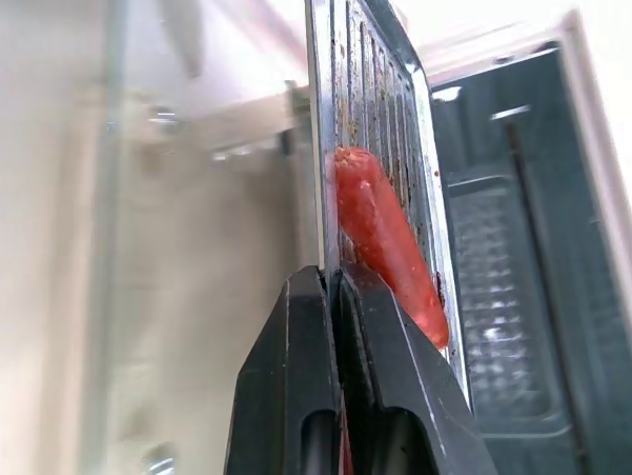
[request] How far is it from the point at (599, 123) over to the sausage located at (383, 240)? Report lengths in inches. Roughly is fine.
[reply] 6
[request] What depth would a depth sensor at the camera report for the point at (360, 196)? Report lengths in inches. Roughly is fine.
[reply] 4
[request] The sausage located at (383, 240) is less than 2 inches from camera, true? Return a boolean.
[reply] False
[request] What distance separates the point at (66, 281) from the camera? Report lengths in inches. Roughly is fine.
[reply] 7
[request] ok so the point at (360, 452) and the point at (599, 123), which one is further away from the camera in this shot
[reply] point at (599, 123)
[request] What distance is the point at (341, 178) from the camera at? Report lengths in inches. Roughly is fine.
[reply] 4
[request] distance the point at (617, 85) and the point at (66, 281)
Report lengths in inches. Roughly is fine.
[reply] 10
